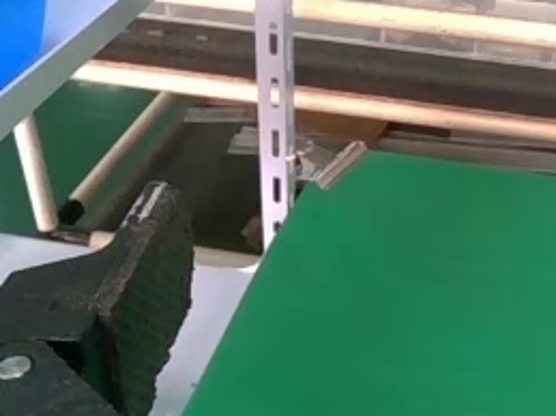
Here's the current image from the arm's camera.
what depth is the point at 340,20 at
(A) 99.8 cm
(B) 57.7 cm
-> (A) 99.8 cm
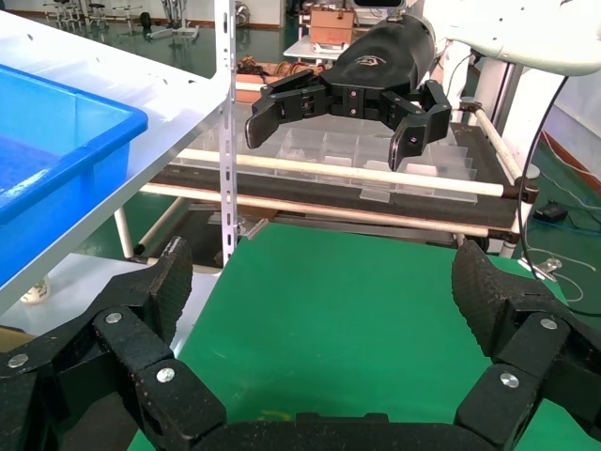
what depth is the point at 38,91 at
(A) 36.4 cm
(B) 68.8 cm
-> (A) 36.4 cm
